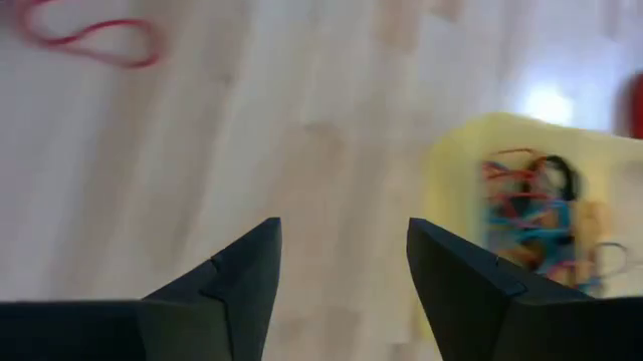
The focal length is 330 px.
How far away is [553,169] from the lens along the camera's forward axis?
305 millimetres

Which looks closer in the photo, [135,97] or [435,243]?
[435,243]

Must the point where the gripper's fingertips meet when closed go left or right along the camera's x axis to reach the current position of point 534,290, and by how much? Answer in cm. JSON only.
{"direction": "right", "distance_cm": 3.1}

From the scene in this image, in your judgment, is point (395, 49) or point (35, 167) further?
point (395, 49)

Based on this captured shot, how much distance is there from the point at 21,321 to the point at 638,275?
0.507 meters

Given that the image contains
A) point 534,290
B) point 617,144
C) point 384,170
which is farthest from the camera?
point 617,144

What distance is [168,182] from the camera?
20.9 cm

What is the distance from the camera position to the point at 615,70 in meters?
0.373

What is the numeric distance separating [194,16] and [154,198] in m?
0.126

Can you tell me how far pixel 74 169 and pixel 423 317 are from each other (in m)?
0.267

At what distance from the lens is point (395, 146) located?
0.267 meters

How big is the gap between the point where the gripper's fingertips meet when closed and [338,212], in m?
0.137

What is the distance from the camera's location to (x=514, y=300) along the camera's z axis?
0.198 feet

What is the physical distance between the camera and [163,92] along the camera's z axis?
21.2cm

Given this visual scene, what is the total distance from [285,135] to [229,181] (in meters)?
0.051

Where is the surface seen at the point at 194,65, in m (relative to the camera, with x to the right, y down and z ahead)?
(-0.085, -0.078, 0.220)

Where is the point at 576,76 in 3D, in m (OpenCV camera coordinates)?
(0.278, -0.113, 0.350)

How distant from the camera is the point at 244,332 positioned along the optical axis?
70 mm

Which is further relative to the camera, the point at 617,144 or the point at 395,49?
the point at 617,144

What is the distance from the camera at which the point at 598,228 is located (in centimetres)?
34.0

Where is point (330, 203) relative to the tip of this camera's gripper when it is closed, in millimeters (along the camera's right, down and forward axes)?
(-3, -2, 135)

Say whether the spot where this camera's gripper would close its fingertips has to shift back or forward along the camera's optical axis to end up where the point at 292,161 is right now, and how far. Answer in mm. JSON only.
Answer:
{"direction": "forward", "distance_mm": 128}

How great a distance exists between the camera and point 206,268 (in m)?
0.070

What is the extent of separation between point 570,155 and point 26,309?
419mm

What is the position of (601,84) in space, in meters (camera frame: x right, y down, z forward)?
(0.317, -0.108, 0.363)

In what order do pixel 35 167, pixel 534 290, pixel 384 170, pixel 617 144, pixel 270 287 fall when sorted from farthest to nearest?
pixel 617 144 > pixel 384 170 > pixel 35 167 > pixel 270 287 > pixel 534 290

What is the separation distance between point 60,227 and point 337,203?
0.174 meters
